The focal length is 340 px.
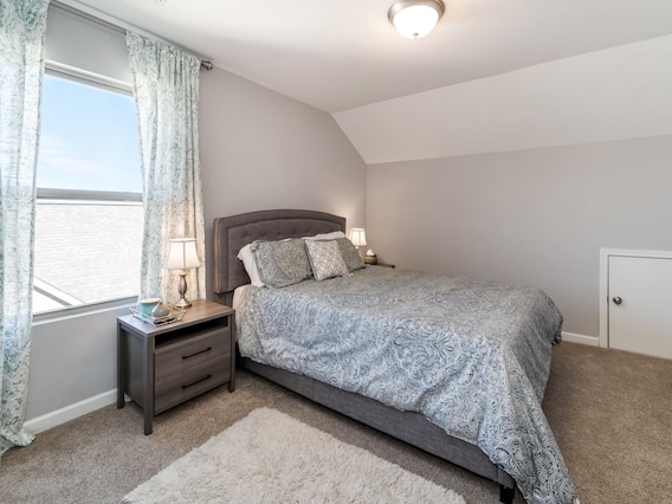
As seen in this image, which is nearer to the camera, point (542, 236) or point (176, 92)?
point (176, 92)

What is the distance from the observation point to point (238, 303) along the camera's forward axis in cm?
274

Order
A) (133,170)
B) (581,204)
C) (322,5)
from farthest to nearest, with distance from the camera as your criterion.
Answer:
(581,204), (133,170), (322,5)

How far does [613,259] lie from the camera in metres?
3.18

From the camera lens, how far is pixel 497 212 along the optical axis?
3812 millimetres

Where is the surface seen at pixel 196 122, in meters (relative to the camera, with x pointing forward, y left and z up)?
(2.66, 1.08, 1.01)

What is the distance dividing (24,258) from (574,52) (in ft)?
12.9

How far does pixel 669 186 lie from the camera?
9.53ft

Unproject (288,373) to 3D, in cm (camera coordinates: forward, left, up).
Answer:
(240, 34, -86)

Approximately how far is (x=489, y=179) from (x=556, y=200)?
0.73m

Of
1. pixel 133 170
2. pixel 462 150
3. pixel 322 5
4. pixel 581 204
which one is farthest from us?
pixel 462 150

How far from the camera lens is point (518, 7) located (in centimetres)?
199

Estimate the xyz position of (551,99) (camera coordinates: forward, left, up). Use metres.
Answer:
(2.99, -1.97, 1.39)

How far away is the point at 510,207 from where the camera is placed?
3.72 m

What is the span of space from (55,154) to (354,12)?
2.07 meters

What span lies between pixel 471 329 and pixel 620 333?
2.62 metres

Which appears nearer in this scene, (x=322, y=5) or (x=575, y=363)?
(x=322, y=5)

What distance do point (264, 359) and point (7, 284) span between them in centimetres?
152

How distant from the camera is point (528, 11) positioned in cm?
203

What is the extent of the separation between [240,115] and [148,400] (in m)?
2.41

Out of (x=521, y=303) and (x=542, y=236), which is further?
(x=542, y=236)

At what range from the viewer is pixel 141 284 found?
2416 mm

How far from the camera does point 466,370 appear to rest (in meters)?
1.56
